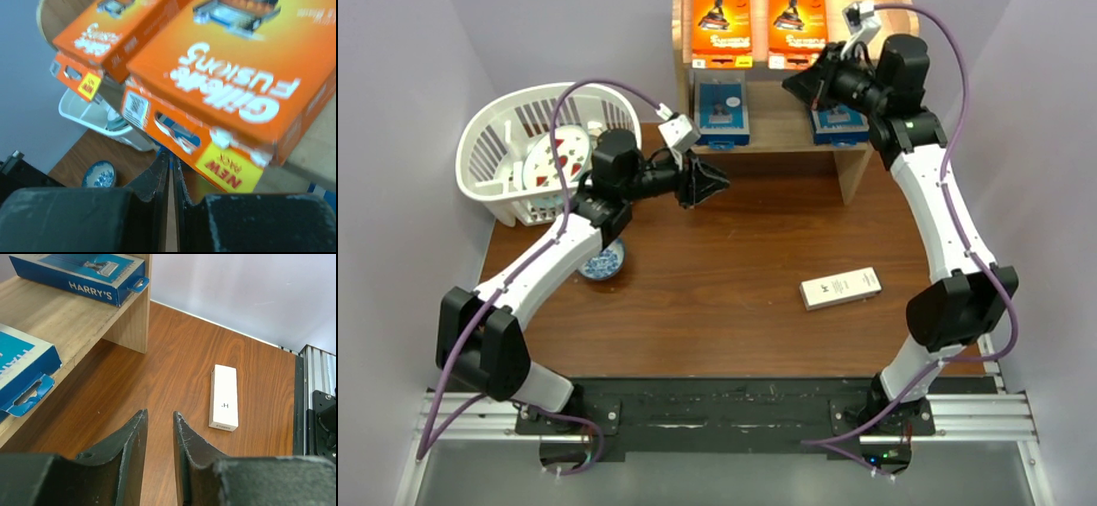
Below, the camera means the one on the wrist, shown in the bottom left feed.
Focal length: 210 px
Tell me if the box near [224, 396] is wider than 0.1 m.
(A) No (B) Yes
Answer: A
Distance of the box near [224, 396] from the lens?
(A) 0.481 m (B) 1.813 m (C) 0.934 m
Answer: A
